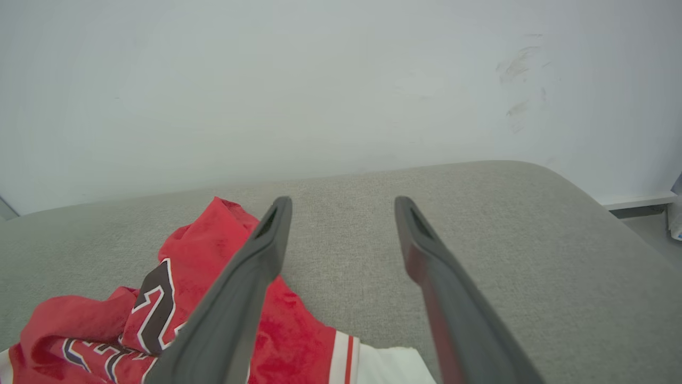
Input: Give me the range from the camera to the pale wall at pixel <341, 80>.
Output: 0.522 meters
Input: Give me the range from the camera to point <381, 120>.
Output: 0.566 meters
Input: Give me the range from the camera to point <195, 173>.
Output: 0.639 meters
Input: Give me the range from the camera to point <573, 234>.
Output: 0.284 meters
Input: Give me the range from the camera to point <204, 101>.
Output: 0.545 meters
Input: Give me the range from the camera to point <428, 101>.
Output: 0.543 meters
